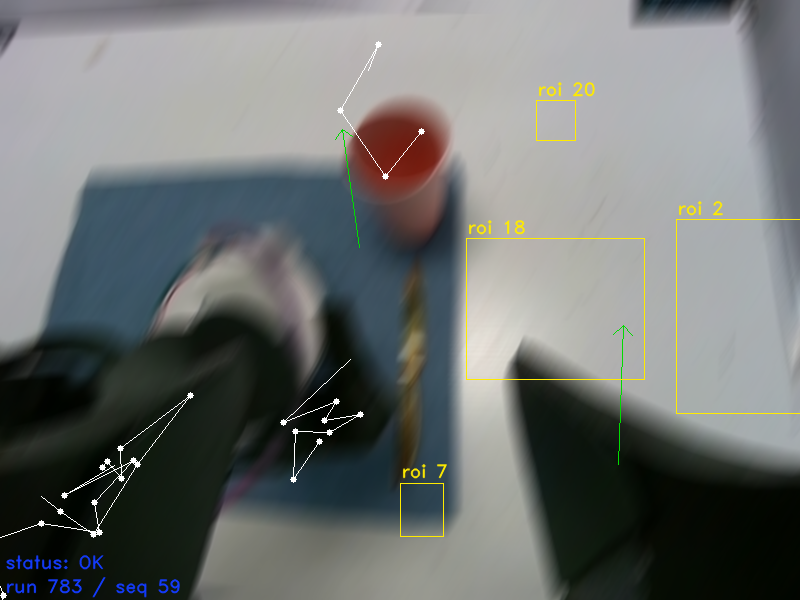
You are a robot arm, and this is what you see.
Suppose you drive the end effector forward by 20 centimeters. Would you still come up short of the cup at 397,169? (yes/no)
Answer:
Yes
